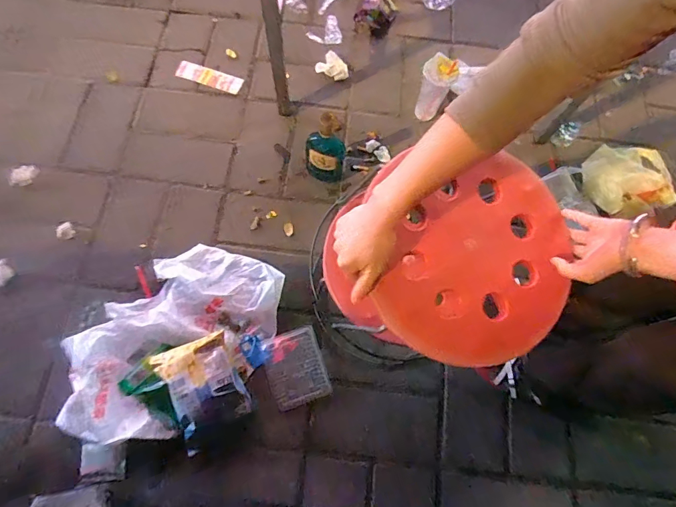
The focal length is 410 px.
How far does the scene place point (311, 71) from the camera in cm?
98.8

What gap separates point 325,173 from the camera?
92.8 centimetres

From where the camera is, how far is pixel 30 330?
31.05 inches

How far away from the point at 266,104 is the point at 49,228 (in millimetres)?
546

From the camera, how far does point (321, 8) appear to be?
40.06 inches

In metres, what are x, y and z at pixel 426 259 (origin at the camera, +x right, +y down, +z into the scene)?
(0.108, 0.007, 0.502)

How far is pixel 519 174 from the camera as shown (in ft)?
1.731

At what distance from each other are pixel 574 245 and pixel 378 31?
789 mm

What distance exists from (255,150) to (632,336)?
83.9 cm

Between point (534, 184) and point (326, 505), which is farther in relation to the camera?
point (326, 505)

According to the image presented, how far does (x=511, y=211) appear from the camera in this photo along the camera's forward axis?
52.4cm

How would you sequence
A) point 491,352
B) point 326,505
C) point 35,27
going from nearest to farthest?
point 491,352, point 326,505, point 35,27

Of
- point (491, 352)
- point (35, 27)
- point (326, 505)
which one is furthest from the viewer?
point (35, 27)

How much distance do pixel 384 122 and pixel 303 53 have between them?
269 millimetres

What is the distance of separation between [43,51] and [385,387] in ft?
3.538

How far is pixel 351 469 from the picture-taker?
2.526 ft

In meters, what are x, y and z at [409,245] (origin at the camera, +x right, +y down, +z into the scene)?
(0.087, -0.010, 0.499)

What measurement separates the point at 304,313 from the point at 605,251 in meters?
0.560

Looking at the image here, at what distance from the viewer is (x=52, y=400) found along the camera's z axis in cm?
77.9

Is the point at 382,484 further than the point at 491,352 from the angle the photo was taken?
Yes

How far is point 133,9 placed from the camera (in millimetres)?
1013

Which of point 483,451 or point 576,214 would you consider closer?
point 576,214

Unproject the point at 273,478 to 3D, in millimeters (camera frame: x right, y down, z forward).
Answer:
(-116, 399, 751)
